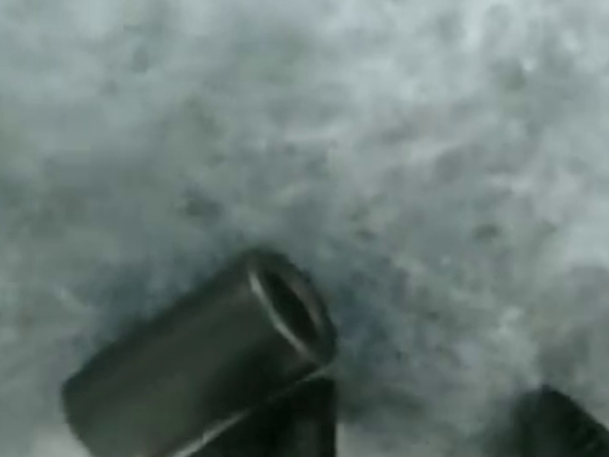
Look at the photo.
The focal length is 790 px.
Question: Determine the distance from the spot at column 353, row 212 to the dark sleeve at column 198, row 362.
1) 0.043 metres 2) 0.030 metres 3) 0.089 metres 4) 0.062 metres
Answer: 2)

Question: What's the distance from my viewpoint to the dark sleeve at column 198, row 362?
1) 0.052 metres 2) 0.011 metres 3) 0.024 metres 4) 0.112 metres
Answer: 4)

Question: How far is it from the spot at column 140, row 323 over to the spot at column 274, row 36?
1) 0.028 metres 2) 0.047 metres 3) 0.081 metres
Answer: 2)

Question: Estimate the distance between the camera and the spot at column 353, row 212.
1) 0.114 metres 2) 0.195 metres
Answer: 1)

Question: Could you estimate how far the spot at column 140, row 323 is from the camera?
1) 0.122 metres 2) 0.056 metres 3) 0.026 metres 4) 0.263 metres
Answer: 1)

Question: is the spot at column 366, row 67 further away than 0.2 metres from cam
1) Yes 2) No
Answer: 2)

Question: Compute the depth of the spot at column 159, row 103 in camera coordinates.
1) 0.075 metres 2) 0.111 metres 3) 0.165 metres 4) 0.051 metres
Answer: 2)

